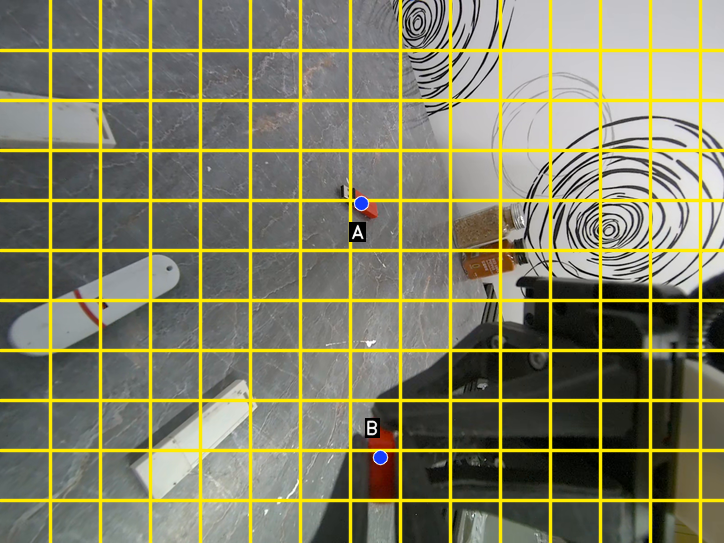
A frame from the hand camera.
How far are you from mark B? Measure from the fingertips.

0.4 inches

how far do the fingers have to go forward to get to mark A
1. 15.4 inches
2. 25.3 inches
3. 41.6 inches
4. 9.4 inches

4

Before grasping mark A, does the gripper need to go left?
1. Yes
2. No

1

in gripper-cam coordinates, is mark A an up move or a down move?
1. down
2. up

2

